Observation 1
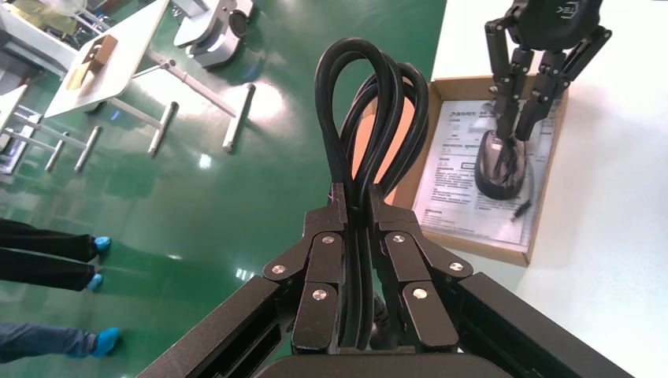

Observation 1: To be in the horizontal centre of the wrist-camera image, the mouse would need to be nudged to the left.
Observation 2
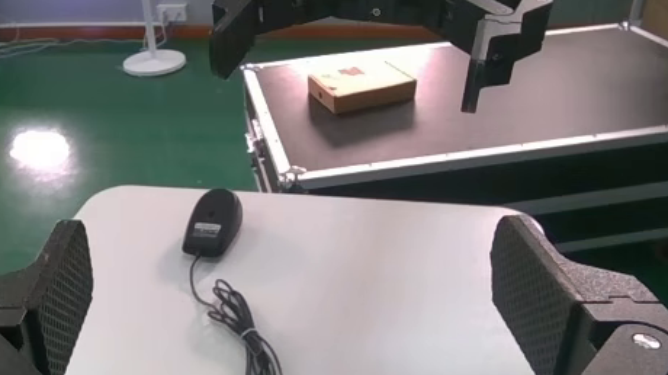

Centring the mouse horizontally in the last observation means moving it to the right.
